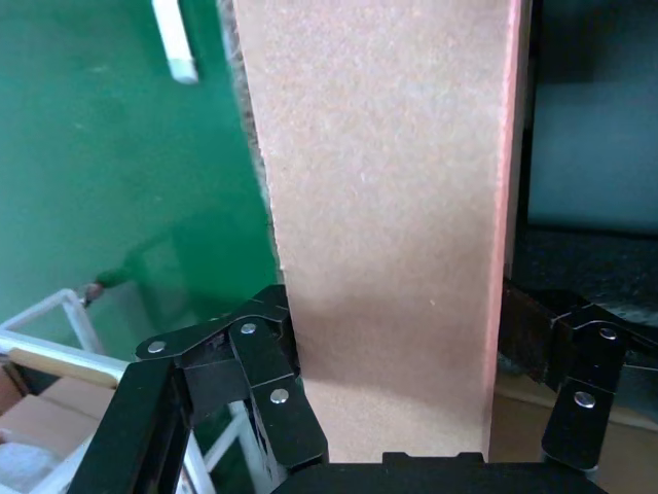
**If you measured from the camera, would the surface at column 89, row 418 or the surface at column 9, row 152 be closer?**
The surface at column 89, row 418, I think.

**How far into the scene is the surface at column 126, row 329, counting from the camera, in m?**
The camera is 1.79 meters from the surface at column 126, row 329.

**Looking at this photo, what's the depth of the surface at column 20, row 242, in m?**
Roughly 1.74 meters from the viewpoint.

